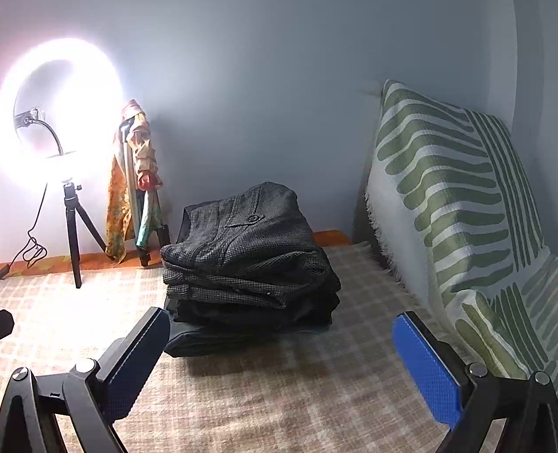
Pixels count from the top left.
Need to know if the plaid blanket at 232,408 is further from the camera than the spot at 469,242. No.
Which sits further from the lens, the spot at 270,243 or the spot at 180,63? spot at 180,63
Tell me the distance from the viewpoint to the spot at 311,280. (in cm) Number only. 32.3
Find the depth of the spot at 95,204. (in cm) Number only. 46.7
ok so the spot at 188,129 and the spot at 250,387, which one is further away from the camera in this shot spot at 188,129
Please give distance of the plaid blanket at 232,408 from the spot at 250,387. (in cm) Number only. 3.9
